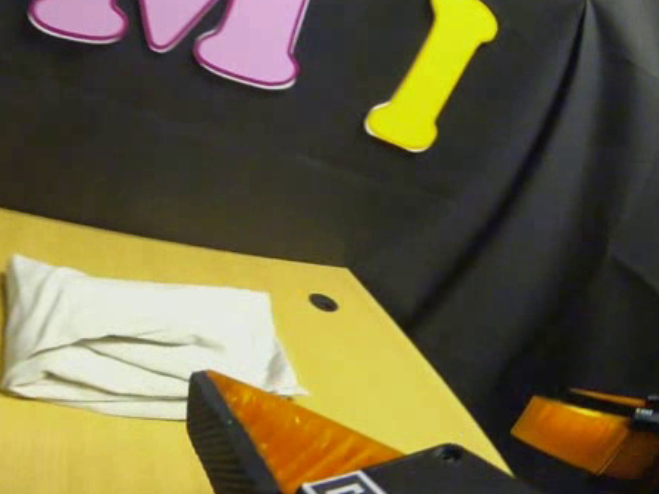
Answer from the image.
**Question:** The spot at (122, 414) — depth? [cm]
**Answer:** The z-distance from the camera to the spot at (122, 414) is 39.4 centimetres.

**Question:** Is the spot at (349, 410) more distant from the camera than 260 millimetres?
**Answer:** Yes

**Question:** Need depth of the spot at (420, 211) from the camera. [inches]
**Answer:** The distance between the lens and the spot at (420, 211) is 34.4 inches.

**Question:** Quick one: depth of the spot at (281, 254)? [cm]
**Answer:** Measured from the camera, the spot at (281, 254) is 81.4 centimetres away.

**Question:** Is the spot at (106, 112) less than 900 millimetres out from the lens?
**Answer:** Yes

